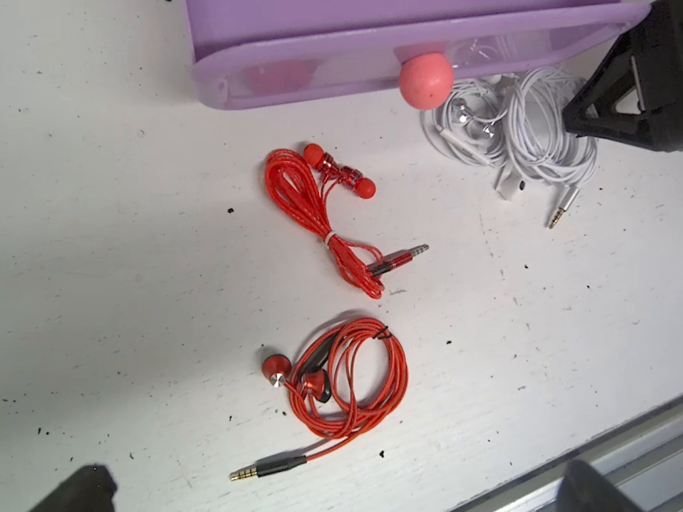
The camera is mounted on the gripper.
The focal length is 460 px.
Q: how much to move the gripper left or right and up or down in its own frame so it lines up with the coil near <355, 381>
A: 0.5 inches right, 4.0 inches down
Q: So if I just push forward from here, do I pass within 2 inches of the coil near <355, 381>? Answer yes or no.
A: no
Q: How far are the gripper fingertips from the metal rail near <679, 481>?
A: 12.3 inches
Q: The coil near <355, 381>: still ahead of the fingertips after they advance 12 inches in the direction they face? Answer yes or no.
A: no
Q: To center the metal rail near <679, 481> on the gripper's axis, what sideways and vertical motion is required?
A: 8.6 inches right, 7.1 inches down
